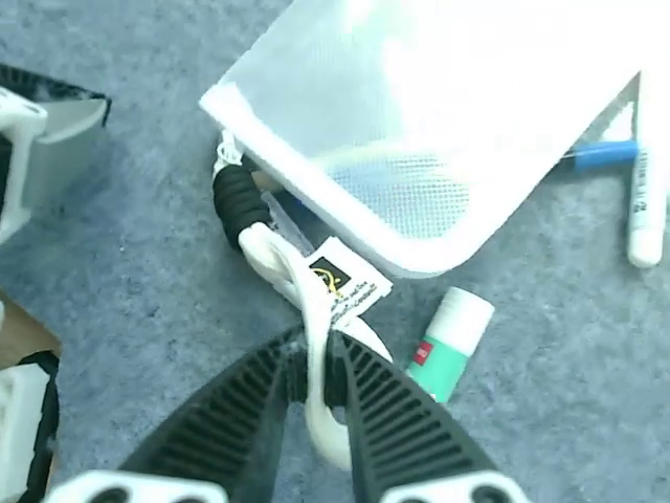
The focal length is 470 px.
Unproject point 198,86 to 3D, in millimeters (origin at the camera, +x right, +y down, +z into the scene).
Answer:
(-68, -76, 216)

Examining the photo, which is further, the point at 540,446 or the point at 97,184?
the point at 97,184

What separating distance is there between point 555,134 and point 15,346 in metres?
0.25

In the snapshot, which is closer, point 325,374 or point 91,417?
point 325,374

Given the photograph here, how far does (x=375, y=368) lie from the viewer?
0.361 feet

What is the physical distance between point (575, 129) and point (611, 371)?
0.10 metres

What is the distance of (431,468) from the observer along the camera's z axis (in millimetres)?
81

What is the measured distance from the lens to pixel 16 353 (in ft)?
0.68

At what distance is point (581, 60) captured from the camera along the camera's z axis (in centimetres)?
20.3

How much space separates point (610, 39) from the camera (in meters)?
0.20

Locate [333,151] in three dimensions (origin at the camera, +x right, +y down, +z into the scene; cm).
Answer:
(-0.6, -4.3, 20.0)

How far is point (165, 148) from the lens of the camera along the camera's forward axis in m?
0.21

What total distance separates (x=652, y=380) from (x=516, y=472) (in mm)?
66

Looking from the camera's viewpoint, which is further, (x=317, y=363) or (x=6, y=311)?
(x=6, y=311)

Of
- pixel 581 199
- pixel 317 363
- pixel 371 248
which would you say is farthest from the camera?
pixel 581 199

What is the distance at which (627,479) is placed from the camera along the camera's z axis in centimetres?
18.5

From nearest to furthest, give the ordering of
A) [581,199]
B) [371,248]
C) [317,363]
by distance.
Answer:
[317,363] < [371,248] < [581,199]

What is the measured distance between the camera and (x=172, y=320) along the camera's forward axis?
204 mm

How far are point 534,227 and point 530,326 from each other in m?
0.04

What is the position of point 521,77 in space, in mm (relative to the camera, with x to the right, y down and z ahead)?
(74, -74, 202)

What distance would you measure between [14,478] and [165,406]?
62 mm

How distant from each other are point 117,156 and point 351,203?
112mm

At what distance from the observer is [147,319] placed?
205 millimetres
